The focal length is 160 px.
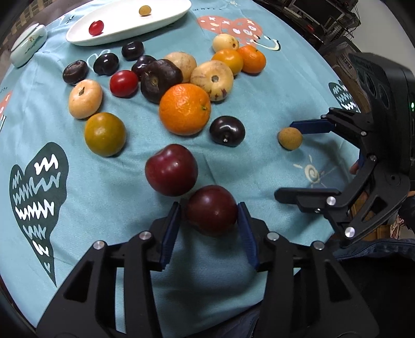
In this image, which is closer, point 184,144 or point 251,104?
point 184,144

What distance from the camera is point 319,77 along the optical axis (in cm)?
23.9

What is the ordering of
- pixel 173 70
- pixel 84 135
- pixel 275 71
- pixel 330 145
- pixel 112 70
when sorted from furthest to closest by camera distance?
1. pixel 275 71
2. pixel 330 145
3. pixel 112 70
4. pixel 173 70
5. pixel 84 135

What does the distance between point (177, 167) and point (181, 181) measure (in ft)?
0.034

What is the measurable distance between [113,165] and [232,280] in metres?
0.147

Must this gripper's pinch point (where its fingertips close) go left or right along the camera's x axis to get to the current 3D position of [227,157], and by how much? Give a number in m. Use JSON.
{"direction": "right", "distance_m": 0.019}

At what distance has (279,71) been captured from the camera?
8.35 inches

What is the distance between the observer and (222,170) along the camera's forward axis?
145 mm

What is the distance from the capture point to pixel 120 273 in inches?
3.90

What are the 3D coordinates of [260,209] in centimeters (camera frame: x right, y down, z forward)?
(4.8, 4.0, 13.4)

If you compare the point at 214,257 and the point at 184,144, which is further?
the point at 184,144

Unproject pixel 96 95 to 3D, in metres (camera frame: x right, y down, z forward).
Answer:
(-0.115, -0.072, 0.124)

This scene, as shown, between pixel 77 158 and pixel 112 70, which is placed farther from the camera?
pixel 112 70

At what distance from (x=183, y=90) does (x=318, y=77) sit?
0.309m

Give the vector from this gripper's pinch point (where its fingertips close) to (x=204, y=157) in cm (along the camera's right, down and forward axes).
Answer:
(-0.3, -4.2, 1.4)

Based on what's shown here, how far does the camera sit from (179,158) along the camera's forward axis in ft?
0.351

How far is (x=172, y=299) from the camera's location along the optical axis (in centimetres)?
9.9

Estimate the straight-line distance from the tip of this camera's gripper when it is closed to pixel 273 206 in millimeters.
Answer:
63

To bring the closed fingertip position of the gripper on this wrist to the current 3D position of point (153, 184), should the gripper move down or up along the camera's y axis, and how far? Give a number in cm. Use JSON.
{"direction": "up", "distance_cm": 2.1}

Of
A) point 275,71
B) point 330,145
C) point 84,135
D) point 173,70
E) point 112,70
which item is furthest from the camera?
point 275,71

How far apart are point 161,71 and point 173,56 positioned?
0.111 feet

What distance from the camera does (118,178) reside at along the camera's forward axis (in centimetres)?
12.6

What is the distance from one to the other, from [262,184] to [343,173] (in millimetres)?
138

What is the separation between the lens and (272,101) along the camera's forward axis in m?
0.188

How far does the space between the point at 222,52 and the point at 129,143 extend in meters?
0.147

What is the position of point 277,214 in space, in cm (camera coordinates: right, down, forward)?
(6.7, 4.7, 13.6)

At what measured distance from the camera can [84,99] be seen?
115mm
